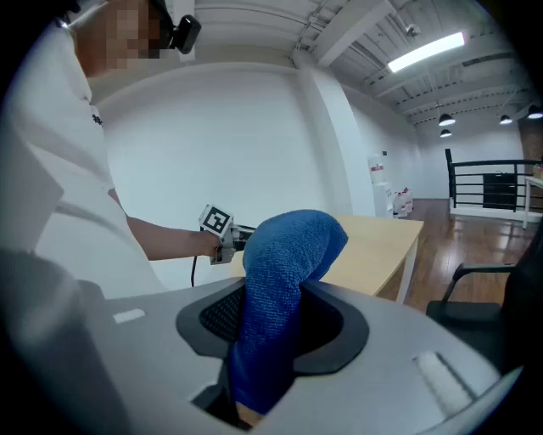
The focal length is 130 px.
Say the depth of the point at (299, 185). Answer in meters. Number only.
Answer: 1.33
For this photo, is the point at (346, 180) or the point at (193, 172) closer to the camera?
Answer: point at (193, 172)
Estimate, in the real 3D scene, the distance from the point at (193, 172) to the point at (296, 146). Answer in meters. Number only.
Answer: 1.06
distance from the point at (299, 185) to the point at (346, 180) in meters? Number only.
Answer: 0.53
